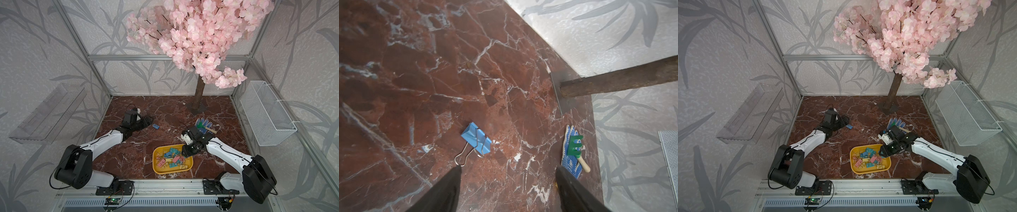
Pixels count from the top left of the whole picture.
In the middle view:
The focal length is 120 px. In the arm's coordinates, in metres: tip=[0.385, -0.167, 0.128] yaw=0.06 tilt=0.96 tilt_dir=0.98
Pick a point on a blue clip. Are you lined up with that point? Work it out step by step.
Blue clip: pixel (476, 140)
Going straight down, the gripper lands at: (456, 155)
Error right in the image ~ 0.021 m
Error up in the image ~ 0.021 m
Image right, in the arm's axes = (cos(yaw), sin(yaw)) = (cos(0.06), sin(0.06)) = (0.998, 0.060)
Image up, in the arm's axes = (-sin(yaw), cos(yaw)) = (-0.060, 0.998)
Move = error right * image right + error up * image up = 0.021 * (0.998, 0.060) + 0.021 * (-0.060, 0.998) = (0.020, 0.022) m
New position = tip + move = (0.385, -0.167) + (0.020, 0.022) = (0.405, -0.145) m
Length of the move = sqrt(0.020**2 + 0.022**2) = 0.030 m
Lined up (within 0.02 m)? 0.030 >= 0.02, so no
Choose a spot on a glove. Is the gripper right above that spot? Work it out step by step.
Glove: pixel (569, 160)
Going straight down, the gripper lands at: (456, 155)
Error right in the image ~ 0.363 m
Error up in the image ~ -0.046 m
Image right, in the arm's axes = (cos(yaw), sin(yaw)) = (cos(0.06), sin(0.06)) = (0.998, 0.060)
Image up, in the arm's axes = (-sin(yaw), cos(yaw)) = (-0.060, 0.998)
Move = error right * image right + error up * image up = 0.363 * (0.998, 0.060) + (-0.046) * (-0.060, 0.998) = (0.365, -0.024) m
New position = tip + move = (0.385, -0.167) + (0.365, -0.024) = (0.750, -0.191) m
Length of the move = sqrt(0.365**2 + (-0.024)**2) = 0.366 m
Lined up (within 0.02 m)? 0.366 >= 0.02, so no
